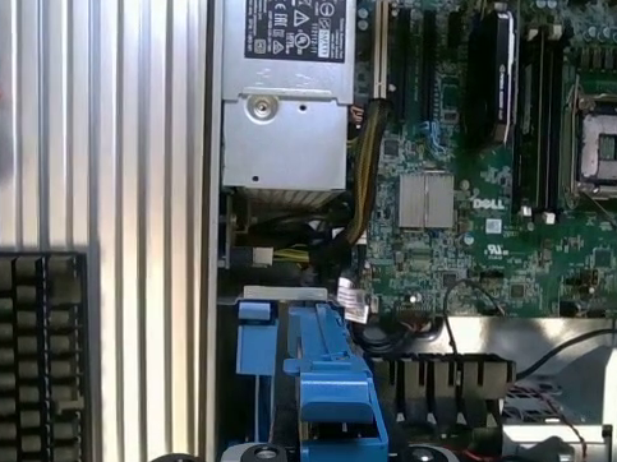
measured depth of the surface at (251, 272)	32.1 centimetres
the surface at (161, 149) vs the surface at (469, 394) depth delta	8.4 centimetres
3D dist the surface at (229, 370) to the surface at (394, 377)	11.5 centimetres
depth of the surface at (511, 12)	35.4 centimetres
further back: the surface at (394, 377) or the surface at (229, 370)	The surface at (394, 377)
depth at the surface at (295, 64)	25.8 centimetres
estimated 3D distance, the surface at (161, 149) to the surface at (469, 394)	30.4 centimetres
